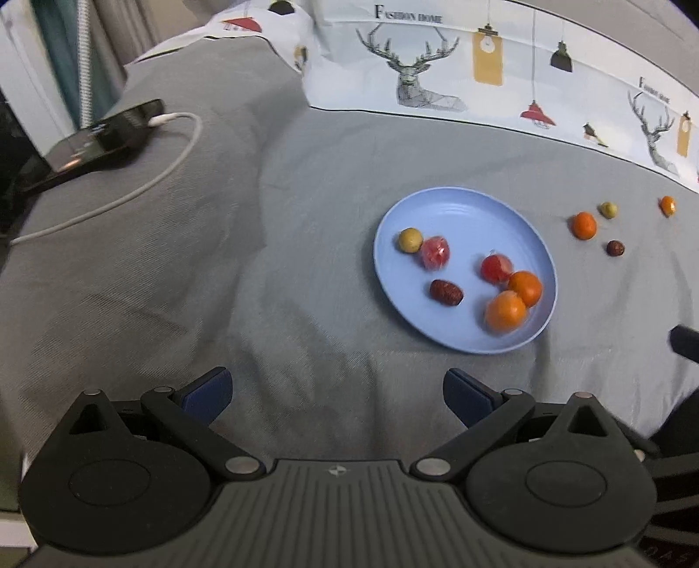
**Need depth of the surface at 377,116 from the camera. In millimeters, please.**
456 millimeters.

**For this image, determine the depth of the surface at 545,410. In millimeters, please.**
81 millimeters.

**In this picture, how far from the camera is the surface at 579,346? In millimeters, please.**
266 millimeters.

